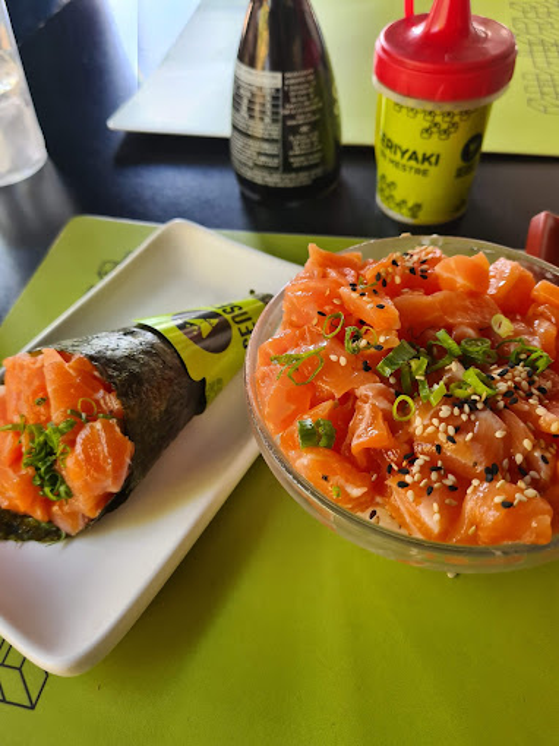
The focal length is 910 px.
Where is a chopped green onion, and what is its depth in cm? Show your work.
Location: (297, 362)
Edge pixels: (272, 362), (322, 359)
Span in pixels = √((322 - 272)² + (362 - 359)²) = 50 px
True span ≈ 2.0 cm
Depth = focal length · true span / span in pixels = 910 · 2.0 / 50 = 36.4 cm
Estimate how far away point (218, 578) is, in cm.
39.3
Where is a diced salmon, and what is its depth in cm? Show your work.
Location: (511, 285)
Edge pixels: (499, 258), (521, 312)
Span in pixels = √((521 - 499)² + (312 - 258)²) = 58 px
True span ≈ 2.4 cm
Depth = focal length · true span / span in pixels = 910 · 2.4 / 58 = 37.7 cm
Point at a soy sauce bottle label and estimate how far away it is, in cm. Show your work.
Location: (278, 127)
Edge pixels: (265, 70), (293, 186)
Span in pixels = √((293 - 265)² + (186 - 70)²) = 119 px
True span ≈ 6.7 cm
Depth = focal length · true span / span in pixels = 910 · 6.7 / 119 = 51.2 cm
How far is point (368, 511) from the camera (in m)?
0.345
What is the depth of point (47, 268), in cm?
53.5
